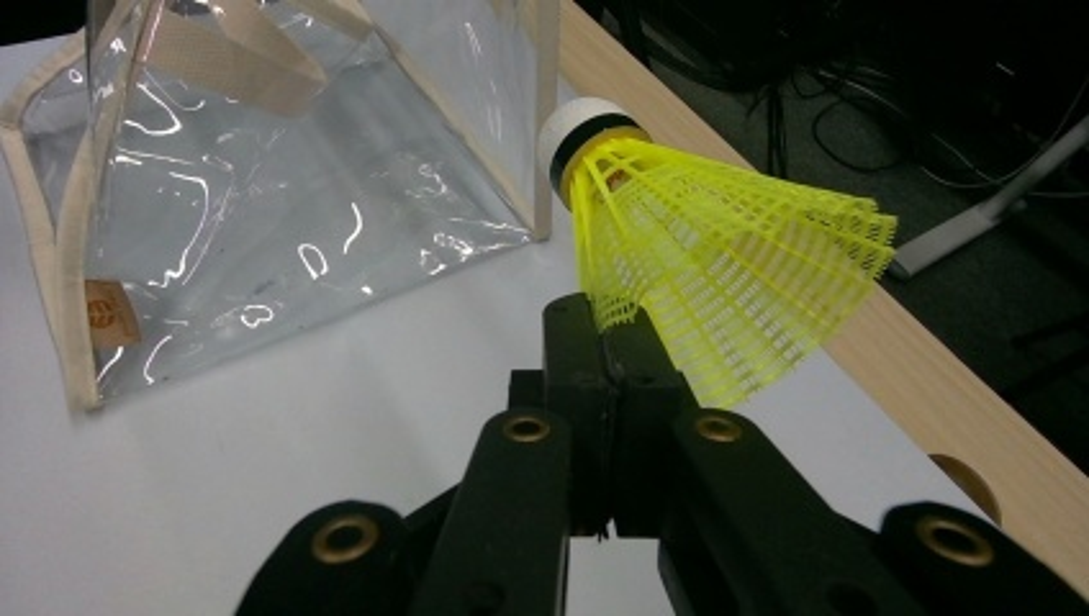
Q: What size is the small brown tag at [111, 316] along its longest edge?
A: Around 2.9 cm
